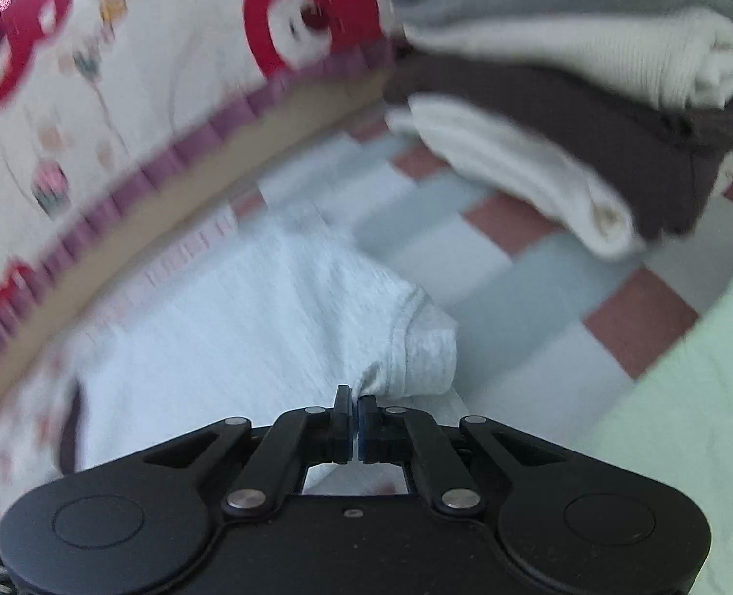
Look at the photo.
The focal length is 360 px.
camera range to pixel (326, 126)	46.3 cm.
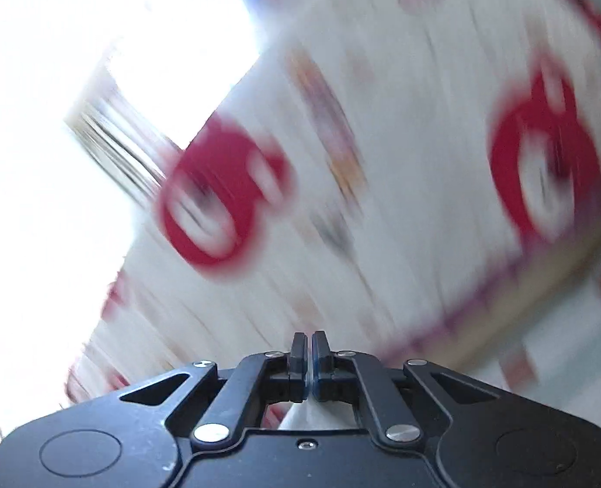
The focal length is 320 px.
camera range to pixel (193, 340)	50.7 cm.
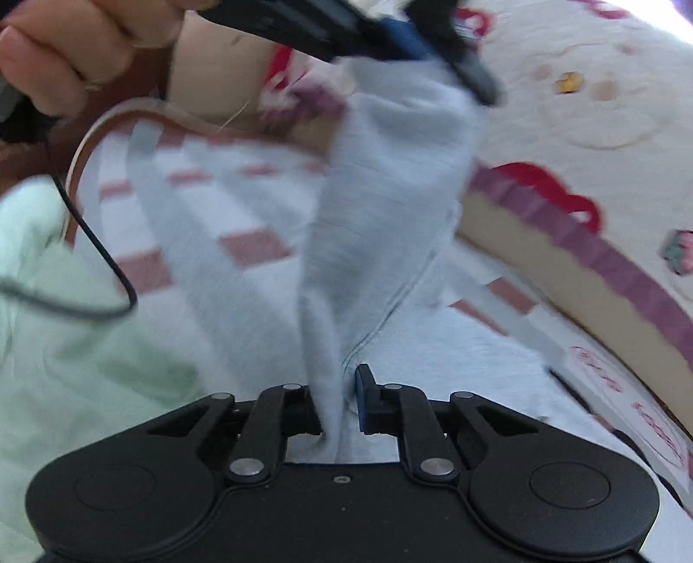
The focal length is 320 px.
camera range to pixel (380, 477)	5.5 cm.
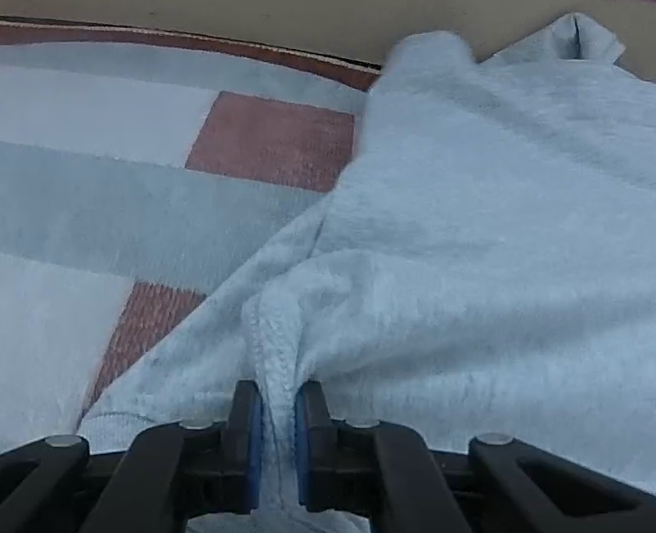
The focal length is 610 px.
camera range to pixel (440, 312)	16.4 cm.
